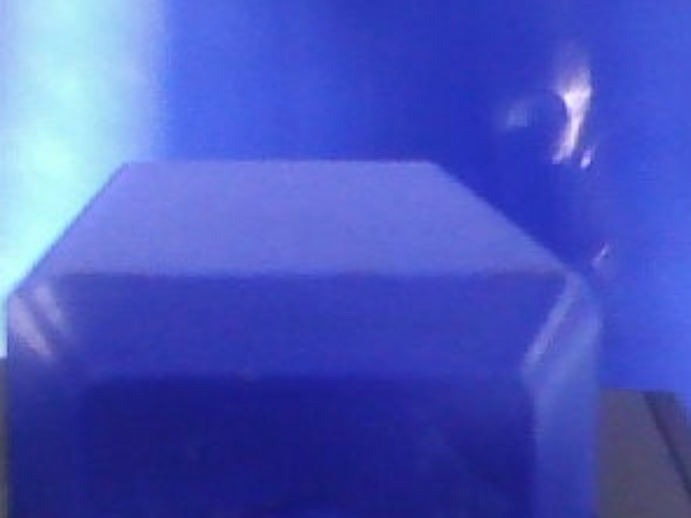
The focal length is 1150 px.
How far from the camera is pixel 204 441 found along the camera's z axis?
0.254ft

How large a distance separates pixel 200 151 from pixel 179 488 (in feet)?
0.783

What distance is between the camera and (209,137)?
1.029 ft

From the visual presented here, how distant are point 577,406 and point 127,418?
0.101 ft

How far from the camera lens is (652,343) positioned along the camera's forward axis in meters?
0.305

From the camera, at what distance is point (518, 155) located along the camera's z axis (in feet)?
1.051

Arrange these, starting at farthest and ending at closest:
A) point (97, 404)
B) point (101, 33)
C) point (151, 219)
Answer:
1. point (101, 33)
2. point (151, 219)
3. point (97, 404)

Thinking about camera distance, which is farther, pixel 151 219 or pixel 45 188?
pixel 45 188

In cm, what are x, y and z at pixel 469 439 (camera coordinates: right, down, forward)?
(0.8, 1.2, 7.8)

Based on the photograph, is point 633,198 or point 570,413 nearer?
point 570,413

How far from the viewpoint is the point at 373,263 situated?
88 millimetres

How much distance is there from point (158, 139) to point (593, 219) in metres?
0.120

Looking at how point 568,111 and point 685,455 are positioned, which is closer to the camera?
point 685,455

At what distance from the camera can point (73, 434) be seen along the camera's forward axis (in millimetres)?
77

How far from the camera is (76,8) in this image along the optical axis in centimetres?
32.5

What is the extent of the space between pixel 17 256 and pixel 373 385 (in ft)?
0.782

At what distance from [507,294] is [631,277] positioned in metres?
0.236

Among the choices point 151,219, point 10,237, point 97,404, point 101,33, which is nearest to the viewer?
point 97,404

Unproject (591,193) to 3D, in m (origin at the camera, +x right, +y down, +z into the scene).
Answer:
(0.067, -0.018, 0.318)

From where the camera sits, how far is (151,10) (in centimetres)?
32.6

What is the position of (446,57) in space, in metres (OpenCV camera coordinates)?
(0.029, -0.057, 0.328)

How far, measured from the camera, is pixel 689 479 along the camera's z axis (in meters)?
0.097

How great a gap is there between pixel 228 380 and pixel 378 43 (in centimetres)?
26.2
